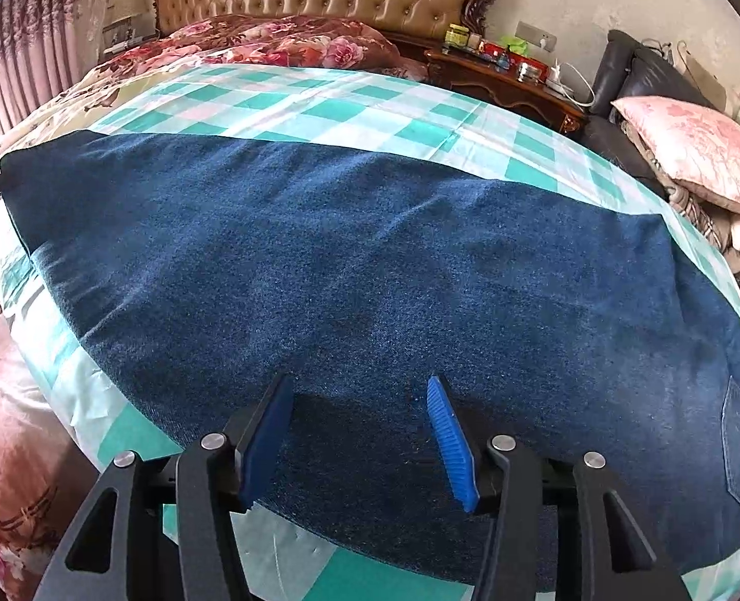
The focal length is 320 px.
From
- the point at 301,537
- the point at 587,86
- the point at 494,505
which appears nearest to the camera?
the point at 494,505

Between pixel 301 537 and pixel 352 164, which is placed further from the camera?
pixel 352 164

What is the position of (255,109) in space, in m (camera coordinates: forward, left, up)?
(0.323, 0.141, 0.239)

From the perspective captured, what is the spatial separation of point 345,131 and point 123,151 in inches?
9.20

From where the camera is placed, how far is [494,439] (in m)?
0.075

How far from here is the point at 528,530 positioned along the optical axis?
44 mm

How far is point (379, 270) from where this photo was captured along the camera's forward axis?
6.47 inches

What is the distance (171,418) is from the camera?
0.353 ft

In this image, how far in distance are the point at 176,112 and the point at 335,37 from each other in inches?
31.28

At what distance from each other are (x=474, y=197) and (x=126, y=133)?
0.383 meters

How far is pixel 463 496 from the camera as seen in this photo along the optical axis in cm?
6.7

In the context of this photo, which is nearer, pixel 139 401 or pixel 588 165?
pixel 139 401

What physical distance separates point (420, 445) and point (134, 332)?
5.74 inches

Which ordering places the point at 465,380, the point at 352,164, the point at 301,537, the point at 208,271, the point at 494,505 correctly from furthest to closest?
the point at 352,164 > the point at 208,271 > the point at 465,380 > the point at 301,537 > the point at 494,505

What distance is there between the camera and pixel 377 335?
143mm

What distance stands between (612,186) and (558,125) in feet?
2.398

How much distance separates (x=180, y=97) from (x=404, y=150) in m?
0.381

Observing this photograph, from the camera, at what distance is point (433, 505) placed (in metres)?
0.098

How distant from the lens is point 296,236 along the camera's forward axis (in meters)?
0.172

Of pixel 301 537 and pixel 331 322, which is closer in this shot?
pixel 301 537

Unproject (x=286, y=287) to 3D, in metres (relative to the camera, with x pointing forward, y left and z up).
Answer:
(0.153, 0.041, 0.007)

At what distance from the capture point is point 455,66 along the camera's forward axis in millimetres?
806

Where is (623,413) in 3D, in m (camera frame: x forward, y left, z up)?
(0.125, -0.142, -0.062)
